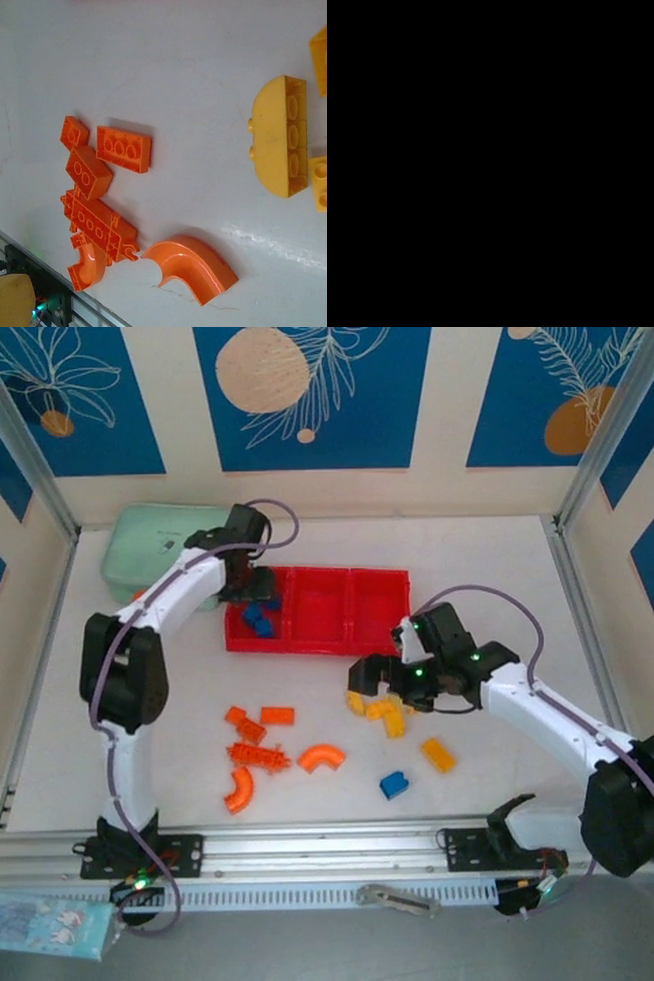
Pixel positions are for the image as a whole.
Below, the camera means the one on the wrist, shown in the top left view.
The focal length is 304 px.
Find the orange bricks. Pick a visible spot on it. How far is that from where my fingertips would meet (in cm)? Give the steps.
Where the fingertips would meet: pixel (183, 290), depth ≈ 9.4 cm
Orange bricks: pixel (99, 170), depth ≈ 29.5 cm
Forward = object depth − fingertip depth = 29.5 − 9.4 = 20.1 cm
Right of the fingertips ≈ -7.8 cm
Down from the fingertips ≈ -4.5 cm
Total distance = √(forward² + right² + down²) = √(20.1² + (-7.8)² + (-4.5)²) = 22.0 cm
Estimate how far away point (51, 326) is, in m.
0.48
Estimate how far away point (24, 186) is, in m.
0.45
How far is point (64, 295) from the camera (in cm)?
41.2
